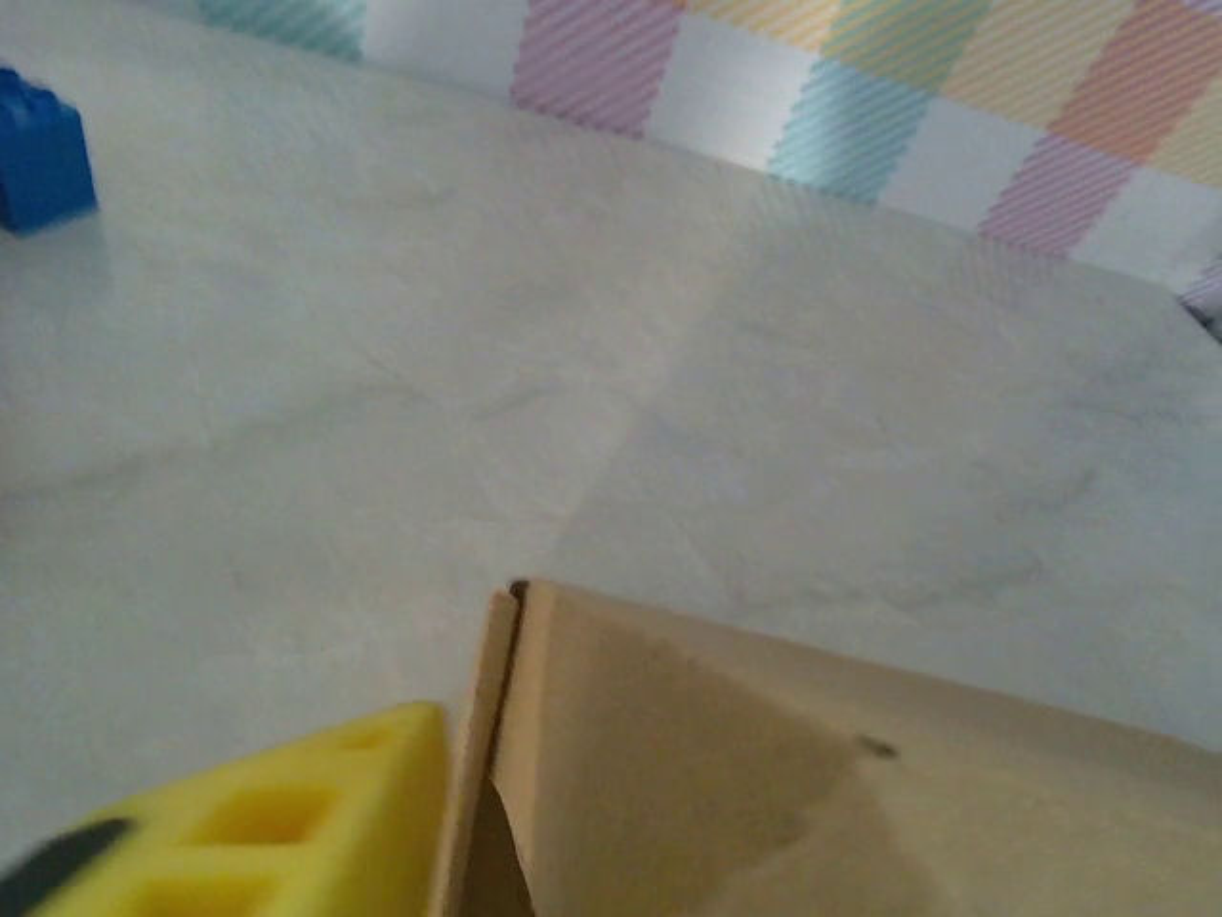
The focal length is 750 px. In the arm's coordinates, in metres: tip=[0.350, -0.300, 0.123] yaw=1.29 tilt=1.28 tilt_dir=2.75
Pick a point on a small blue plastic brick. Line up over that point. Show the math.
Small blue plastic brick: pixel (44, 161)
Spot straight below the gripper: below the picture
Offset right in the picture ≈ -0.175 m
Offset up in the picture ≈ 0.214 m
Picture right, in the arm's axes = (cos(yaw), sin(yaw)) = (cos(1.29), sin(1.29)) = (0.277, 0.961)
Picture up, in the arm's axes = (-sin(yaw), cos(yaw)) = (-0.961, 0.277)
Move = offset right × picture right + offset up × picture up = -0.175 × (0.277, 0.961) + 0.214 × (-0.961, 0.277) = (-0.254, -0.109) m
New position = tip + move = (0.350, -0.300) + (-0.254, -0.109) = (0.096, -0.409) m
Distance to move = √((-0.254)² + (-0.109)²) = 0.276 m
Lined up to begin with (within 0.02 m)? 0.276 ≥ 0.02, so no
